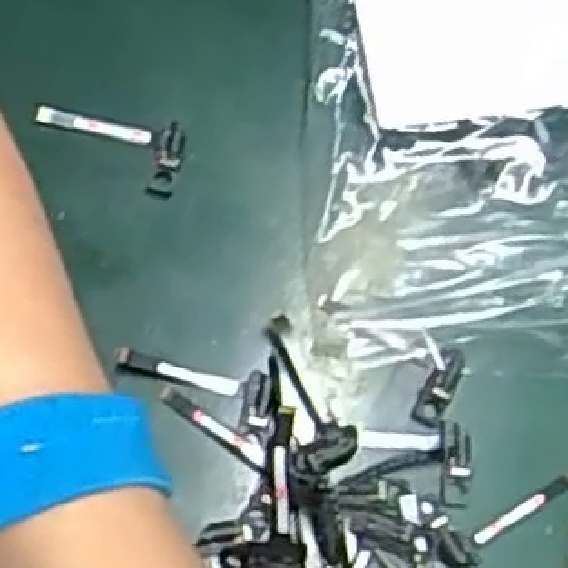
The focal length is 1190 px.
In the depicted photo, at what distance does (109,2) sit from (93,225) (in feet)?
0.191

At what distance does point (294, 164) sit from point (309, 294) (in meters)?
0.033

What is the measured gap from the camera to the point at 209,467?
0.855 ft

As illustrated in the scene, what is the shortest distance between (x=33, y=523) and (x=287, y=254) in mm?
107

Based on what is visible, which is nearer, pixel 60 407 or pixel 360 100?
pixel 60 407

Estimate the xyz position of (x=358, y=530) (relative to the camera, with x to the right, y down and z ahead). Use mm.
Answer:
(16, 53, 259)

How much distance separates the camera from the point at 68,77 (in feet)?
0.930

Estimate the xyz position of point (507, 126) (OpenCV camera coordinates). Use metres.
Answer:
(0.052, -0.037, 0.282)

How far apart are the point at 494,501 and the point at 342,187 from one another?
7.8 cm

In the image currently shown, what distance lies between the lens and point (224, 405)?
0.876 feet

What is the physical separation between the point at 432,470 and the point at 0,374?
0.107m

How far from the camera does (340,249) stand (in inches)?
10.94

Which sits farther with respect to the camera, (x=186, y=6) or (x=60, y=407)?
(x=186, y=6)

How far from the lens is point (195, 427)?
0.866 feet

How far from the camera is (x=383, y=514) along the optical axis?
0.855 ft

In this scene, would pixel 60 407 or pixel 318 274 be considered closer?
pixel 60 407

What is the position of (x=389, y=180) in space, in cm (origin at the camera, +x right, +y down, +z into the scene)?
(2.4, -2.4, 27.7)

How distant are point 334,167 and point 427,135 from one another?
0.023 m

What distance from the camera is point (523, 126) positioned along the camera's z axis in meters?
0.282

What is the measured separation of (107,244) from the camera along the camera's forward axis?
0.908ft

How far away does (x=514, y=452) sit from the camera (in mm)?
269
